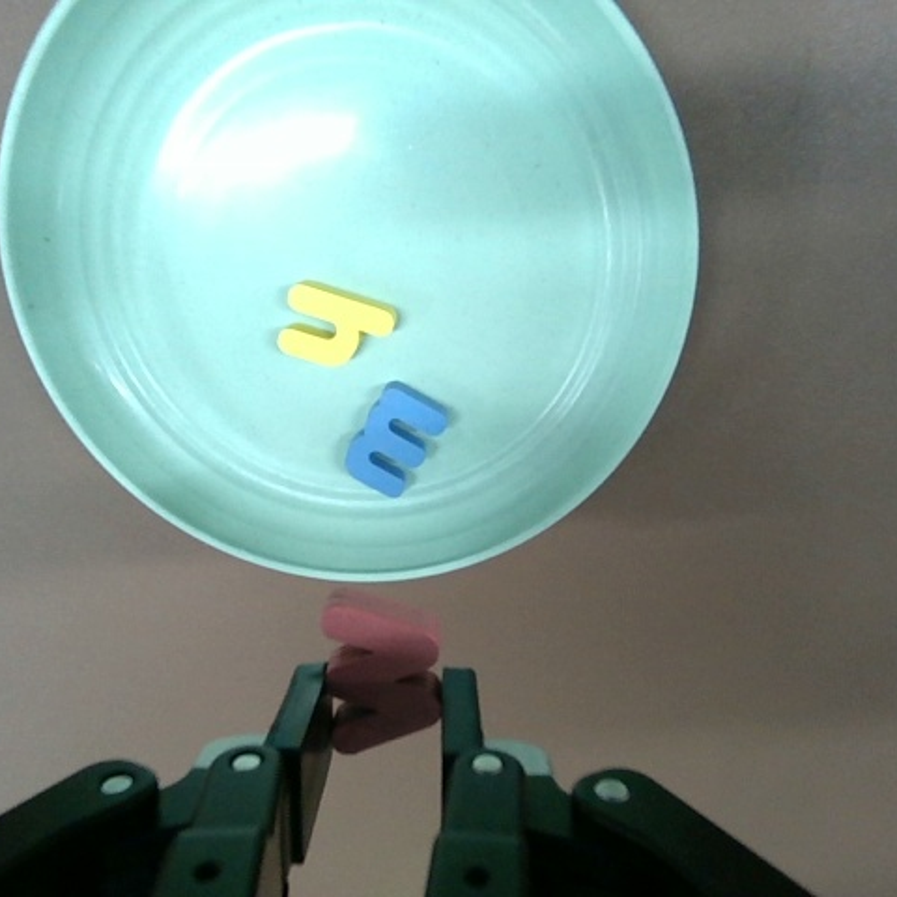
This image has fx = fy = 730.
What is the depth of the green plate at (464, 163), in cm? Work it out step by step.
Real size ≈ 19.8 cm
Edge pixels: (10, 290), (692, 290)
Size in the image = 692 - 10 = 682 px
Depth = focal length · real size / size in the image = 730 · 19.8 / 682 = 21.2 cm
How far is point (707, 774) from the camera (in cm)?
31.9
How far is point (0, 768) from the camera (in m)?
0.34
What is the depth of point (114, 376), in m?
0.23
